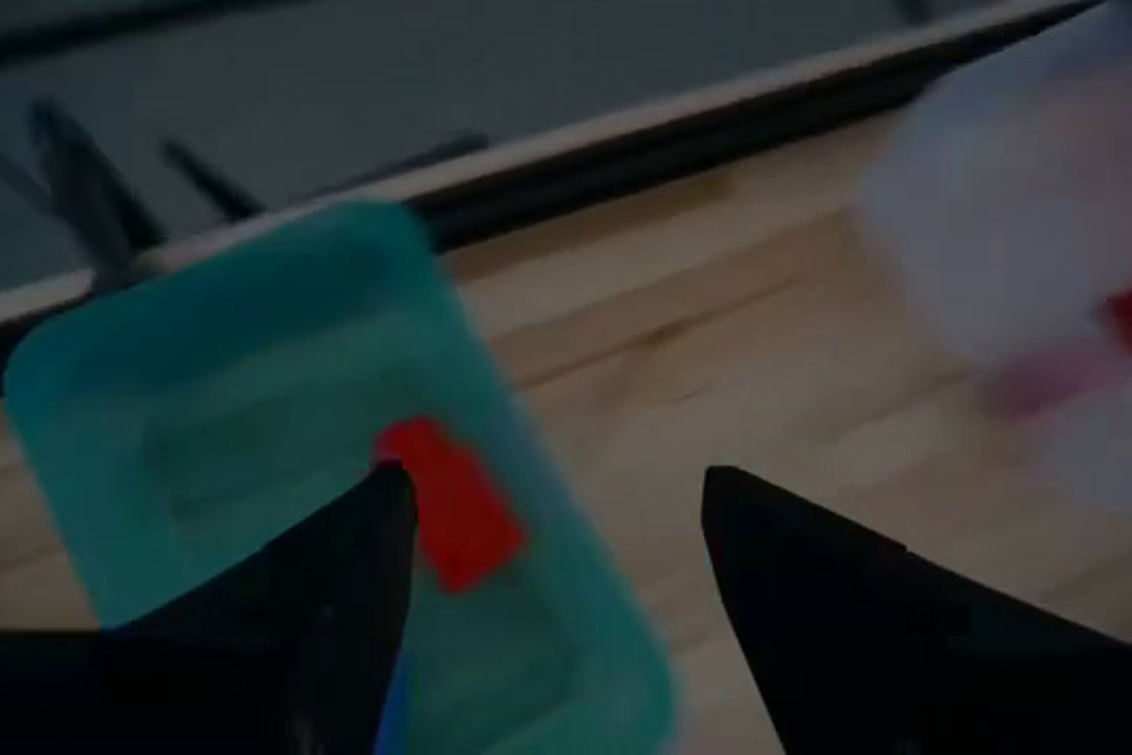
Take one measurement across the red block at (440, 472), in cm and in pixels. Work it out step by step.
Physical size ≈ 5.8 cm
Edge pixels: (415, 417), (487, 573)
Size in pixels = √((487 - 415)² + (573 - 417)²) = 172 px
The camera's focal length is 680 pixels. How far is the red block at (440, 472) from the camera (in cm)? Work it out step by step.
Depth = focal length × physical size / size in pixels = 680 × 5.8 / 172 = 22.9 cm
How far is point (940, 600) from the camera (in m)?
0.064
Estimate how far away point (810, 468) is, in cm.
27.5
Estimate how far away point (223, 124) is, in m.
1.150
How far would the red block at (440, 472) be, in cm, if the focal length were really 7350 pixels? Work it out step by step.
Depth = focal length × physical size / size in pixels = 7350 × 5.8 / 172 = 247.8 cm
